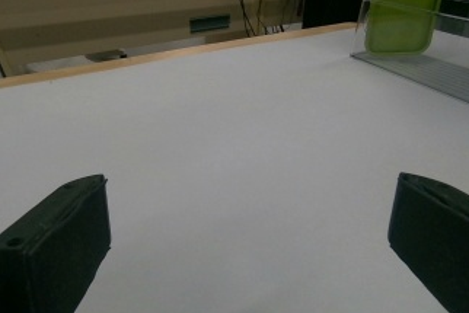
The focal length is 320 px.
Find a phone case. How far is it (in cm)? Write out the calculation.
Location: (398, 22)
Edge pixels: (366, 24), (434, 24)
Size in pixels = 434 - 366 = 68 px
Actual size ≈ 8.0 cm
Distance = focal length * actual size / size in pixels = 320 * 8.0 / 68 = 37.6 cm
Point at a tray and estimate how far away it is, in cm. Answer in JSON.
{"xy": [459, 77], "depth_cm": 33.3}
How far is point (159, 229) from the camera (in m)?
0.189
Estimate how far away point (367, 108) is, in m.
0.309
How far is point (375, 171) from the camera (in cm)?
23.2
